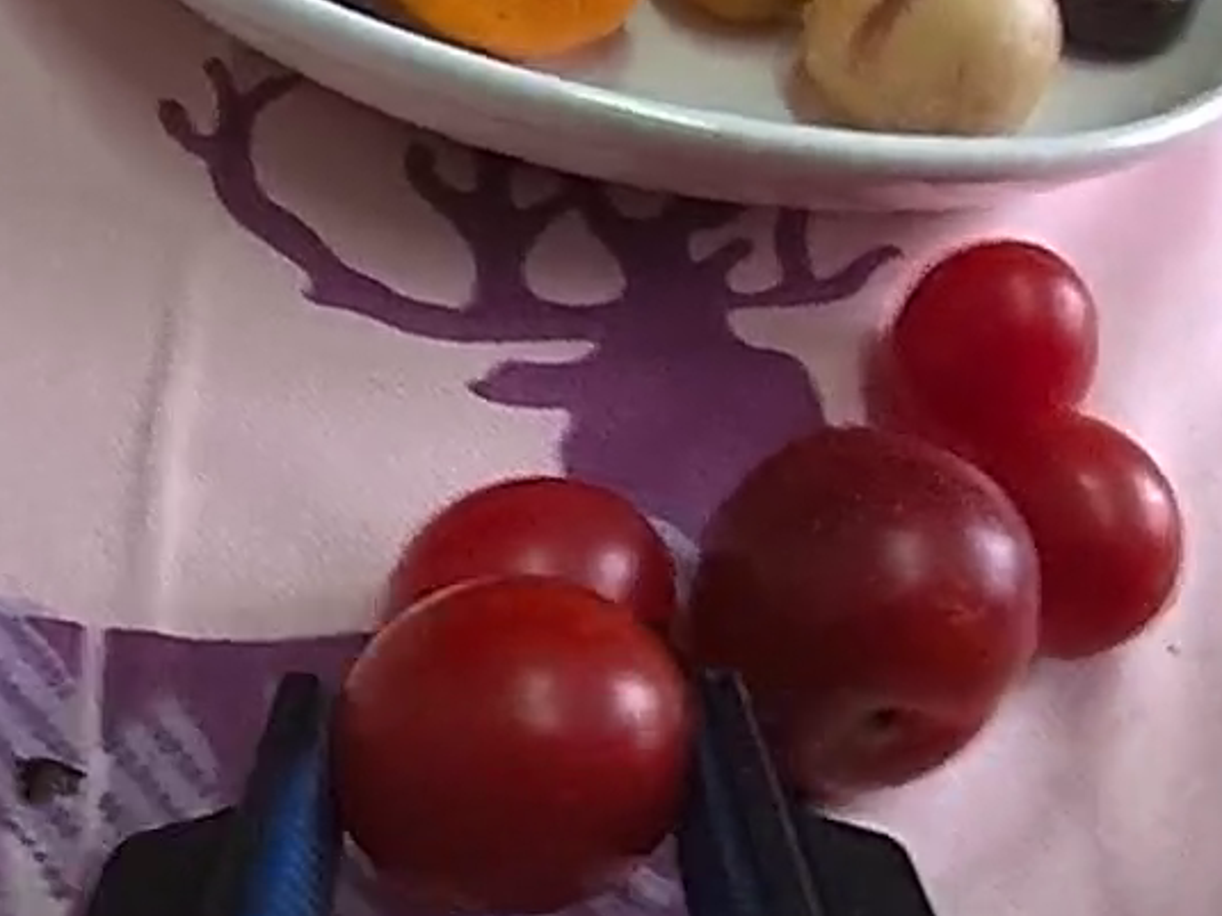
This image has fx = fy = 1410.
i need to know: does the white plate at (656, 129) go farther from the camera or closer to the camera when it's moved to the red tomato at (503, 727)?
closer
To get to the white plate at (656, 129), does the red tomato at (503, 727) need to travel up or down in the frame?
up
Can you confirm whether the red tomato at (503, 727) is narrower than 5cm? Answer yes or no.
yes
